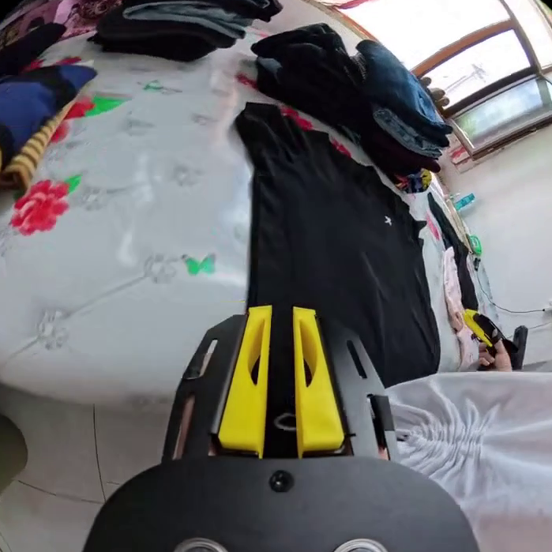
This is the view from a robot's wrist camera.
- Of the spot at pixel (207, 234) and the spot at pixel (405, 193), is the latter farther from the camera? Answer yes or no.
= Yes.
- Find the distance between the spot at pixel (311, 210) and the spot at pixel (479, 296). Report lengths in centimeters. Just the number.
= 153.2
- Please determine how far apart the spot at pixel (411, 199) and the spot at pixel (152, 292) are. Report lengths in centimeters. Just the number.
= 86.5
- In this image, which is closer: the spot at pixel (152, 292) or the spot at pixel (311, 210)?
= spot at pixel (152, 292)
